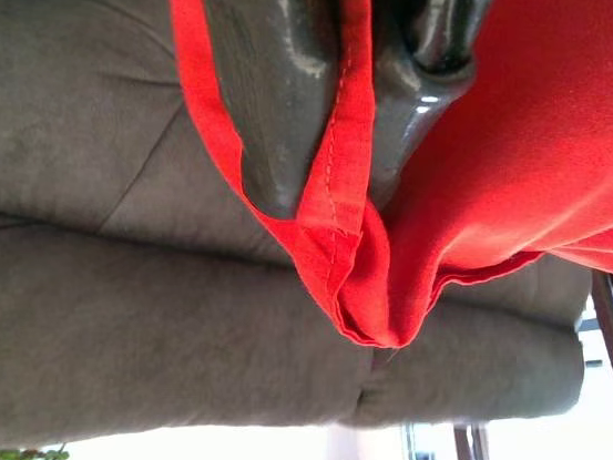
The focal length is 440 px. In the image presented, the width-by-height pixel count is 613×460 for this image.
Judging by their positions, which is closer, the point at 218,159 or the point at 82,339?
the point at 218,159

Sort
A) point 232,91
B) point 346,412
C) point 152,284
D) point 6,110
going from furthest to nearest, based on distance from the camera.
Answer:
point 346,412, point 152,284, point 6,110, point 232,91

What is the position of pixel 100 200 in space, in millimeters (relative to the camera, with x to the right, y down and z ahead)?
(-219, -32, 466)

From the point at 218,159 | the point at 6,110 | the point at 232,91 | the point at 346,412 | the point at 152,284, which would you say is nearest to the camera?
the point at 232,91

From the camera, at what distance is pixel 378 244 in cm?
7.9

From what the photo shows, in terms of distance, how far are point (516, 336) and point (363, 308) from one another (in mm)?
922

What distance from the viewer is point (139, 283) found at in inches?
18.39

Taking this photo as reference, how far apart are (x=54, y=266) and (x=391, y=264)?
0.424 meters

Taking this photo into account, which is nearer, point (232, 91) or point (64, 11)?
point (232, 91)

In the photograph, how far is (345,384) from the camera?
0.666 m

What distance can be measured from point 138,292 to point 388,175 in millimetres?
447

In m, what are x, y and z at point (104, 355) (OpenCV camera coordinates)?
(-0.202, 0.125, 0.442)

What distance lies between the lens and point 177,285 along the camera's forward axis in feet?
1.615

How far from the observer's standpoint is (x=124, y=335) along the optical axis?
452mm

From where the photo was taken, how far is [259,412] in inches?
22.86

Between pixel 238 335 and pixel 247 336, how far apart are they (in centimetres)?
1.3

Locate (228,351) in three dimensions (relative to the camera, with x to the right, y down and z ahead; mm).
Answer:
(-91, 143, 521)

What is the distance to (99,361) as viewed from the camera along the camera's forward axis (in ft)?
1.446

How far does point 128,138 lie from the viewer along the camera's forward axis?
1.533ft

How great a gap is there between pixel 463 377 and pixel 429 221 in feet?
2.662

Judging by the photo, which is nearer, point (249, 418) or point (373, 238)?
point (373, 238)

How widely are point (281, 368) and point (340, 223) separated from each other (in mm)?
531

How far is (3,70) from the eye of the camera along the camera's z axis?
15.63 inches
